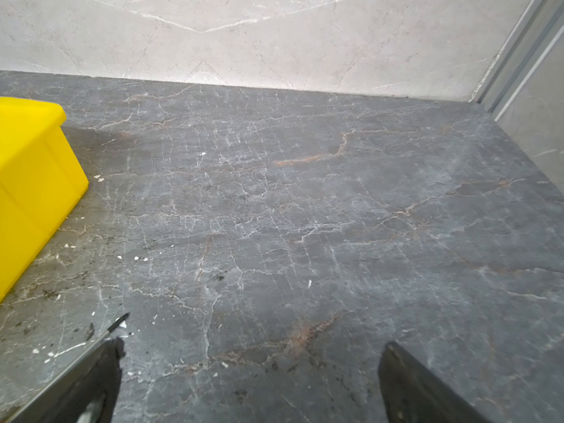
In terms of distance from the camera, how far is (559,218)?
0.280 m

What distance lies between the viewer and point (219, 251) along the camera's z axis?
8.36 inches

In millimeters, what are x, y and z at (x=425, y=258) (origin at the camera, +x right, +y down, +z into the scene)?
(115, 35, 232)

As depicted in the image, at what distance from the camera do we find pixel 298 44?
387 millimetres

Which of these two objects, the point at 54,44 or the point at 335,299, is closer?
the point at 335,299

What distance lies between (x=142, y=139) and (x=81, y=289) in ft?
0.587

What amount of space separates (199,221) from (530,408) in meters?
0.244

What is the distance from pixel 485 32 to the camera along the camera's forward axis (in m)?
0.389

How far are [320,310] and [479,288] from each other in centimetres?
12.6

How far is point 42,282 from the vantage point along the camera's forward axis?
177 mm

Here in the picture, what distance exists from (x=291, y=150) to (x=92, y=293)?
230mm

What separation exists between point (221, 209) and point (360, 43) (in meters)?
0.320

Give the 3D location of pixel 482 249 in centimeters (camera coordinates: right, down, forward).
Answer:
(16.6, 2.9, 24.6)

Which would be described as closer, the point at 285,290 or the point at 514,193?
the point at 285,290

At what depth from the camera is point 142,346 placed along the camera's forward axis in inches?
6.41

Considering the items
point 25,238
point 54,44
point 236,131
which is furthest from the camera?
point 54,44

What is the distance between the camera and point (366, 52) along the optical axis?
0.399 meters

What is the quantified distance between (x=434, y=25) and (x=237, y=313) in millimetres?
434

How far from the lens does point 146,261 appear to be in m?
0.199

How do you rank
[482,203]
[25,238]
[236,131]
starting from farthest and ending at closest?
[236,131] > [482,203] > [25,238]

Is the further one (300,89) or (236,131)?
(300,89)

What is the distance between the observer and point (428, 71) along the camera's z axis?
420mm

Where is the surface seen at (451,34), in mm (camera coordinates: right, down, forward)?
(232, -231, 389)
